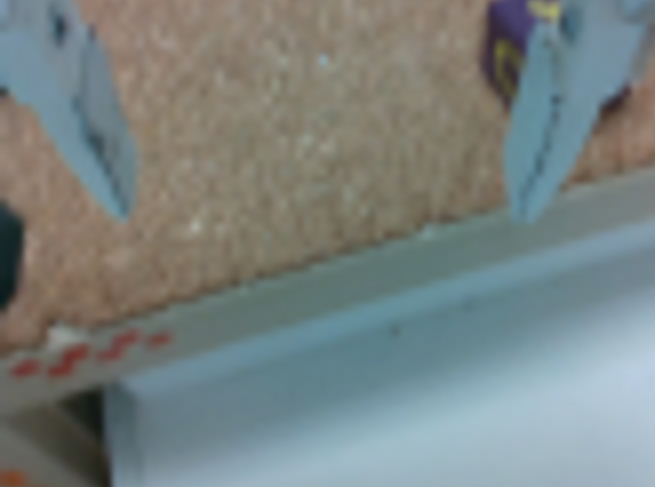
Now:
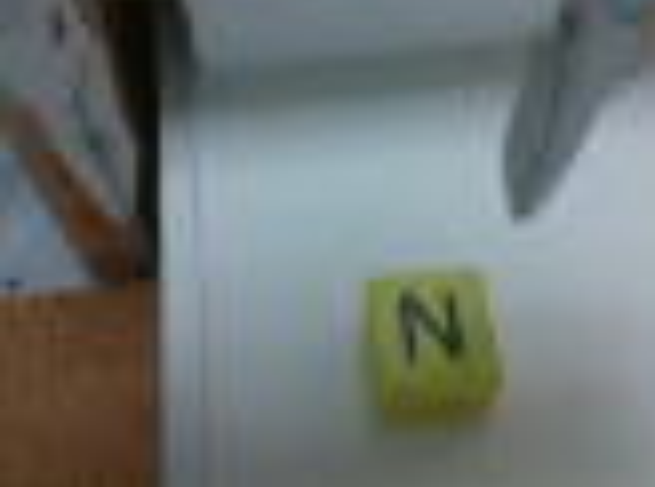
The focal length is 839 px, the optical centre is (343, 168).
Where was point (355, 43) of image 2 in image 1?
[274, 359]
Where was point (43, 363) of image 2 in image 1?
out of view
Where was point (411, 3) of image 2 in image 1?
[313, 328]
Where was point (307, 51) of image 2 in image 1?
[233, 374]
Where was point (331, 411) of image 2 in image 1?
out of view
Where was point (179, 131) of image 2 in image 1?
[128, 482]
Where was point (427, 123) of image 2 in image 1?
[350, 429]
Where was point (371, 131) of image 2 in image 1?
[300, 447]
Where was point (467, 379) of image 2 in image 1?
out of view
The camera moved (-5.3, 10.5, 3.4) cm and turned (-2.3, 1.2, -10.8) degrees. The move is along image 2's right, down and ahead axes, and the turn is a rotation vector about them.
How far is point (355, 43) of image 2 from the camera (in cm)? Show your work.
Same point in image 1: (274, 359)
Lens distortion: small
Without the rotation = (274, 359) rotated by (2.3, -1.2, 10.8) degrees = (226, 307)
Disparity in y = 307 - 43 = 264 px
Pixels from centre = 307 - 168 = 139 px
Depth = (focal length * move down - pixels from centre * move ahead) / disparity = (839 * 10.5 - 139 * 3.4) / 264 = (8809.5 - 472.6) / 264 = 8336.9 / 264 = 31.6 cm
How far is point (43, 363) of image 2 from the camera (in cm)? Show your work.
Same point in image 1: out of view, so can't triangulate
Depth ≈ 36.6 cm
